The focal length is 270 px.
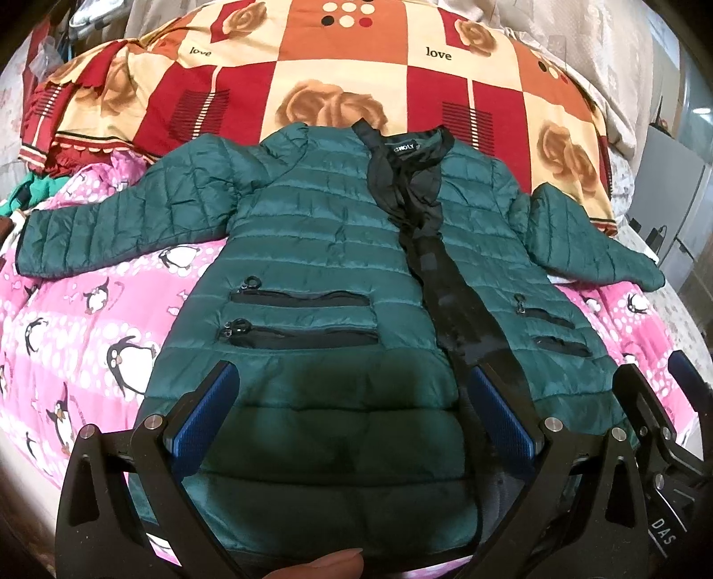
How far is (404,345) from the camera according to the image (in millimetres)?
168

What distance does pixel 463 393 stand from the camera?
139 mm

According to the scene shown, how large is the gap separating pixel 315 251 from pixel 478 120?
42.6cm

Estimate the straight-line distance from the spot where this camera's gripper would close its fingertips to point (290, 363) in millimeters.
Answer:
44

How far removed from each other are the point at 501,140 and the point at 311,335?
1.677ft

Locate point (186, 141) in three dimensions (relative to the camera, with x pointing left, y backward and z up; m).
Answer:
(0.310, -0.382, 0.280)

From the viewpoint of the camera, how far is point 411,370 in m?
0.15

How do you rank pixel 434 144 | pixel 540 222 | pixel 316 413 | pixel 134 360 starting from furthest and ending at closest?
pixel 434 144, pixel 540 222, pixel 134 360, pixel 316 413

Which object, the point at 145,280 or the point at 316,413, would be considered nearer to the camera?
the point at 316,413

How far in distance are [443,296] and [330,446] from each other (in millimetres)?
160

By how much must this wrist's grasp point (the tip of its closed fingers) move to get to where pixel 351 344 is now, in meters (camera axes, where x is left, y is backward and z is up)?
(0.001, -0.038, 0.003)

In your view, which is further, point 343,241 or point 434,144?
point 434,144

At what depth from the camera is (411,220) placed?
0.33 m

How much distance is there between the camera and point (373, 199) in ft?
1.12

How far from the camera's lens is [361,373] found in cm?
15.1

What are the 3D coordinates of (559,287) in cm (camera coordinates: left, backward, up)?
(-34.7, -37.1, 1.0)

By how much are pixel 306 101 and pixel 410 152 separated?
212 millimetres

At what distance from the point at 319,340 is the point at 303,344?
1.0 centimetres

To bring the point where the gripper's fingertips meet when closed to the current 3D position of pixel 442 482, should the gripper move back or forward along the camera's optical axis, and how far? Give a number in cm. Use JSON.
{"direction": "back", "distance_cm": 2.3}

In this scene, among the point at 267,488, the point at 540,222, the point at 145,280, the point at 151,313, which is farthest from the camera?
the point at 540,222

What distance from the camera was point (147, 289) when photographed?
0.691ft

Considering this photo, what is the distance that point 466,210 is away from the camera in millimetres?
378

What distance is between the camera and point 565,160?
15.69 inches

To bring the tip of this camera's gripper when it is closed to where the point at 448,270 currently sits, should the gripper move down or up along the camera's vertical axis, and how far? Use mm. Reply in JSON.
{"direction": "up", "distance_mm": 58}

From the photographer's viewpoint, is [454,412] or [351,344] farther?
[351,344]

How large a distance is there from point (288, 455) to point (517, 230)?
0.42 m

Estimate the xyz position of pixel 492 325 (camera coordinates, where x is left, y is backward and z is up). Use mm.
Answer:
(-111, -200, -26)
